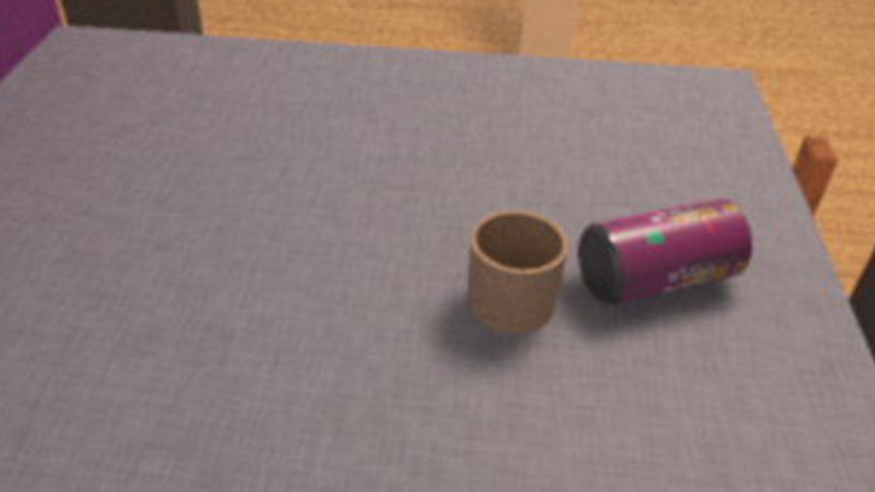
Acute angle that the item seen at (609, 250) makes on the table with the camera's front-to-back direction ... 69 deg
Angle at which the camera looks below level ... 41 deg
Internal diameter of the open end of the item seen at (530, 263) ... 66 mm
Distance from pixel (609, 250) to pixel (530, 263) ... 72 mm
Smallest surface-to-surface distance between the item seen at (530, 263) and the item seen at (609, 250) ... 28 mm
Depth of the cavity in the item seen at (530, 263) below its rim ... 59 mm
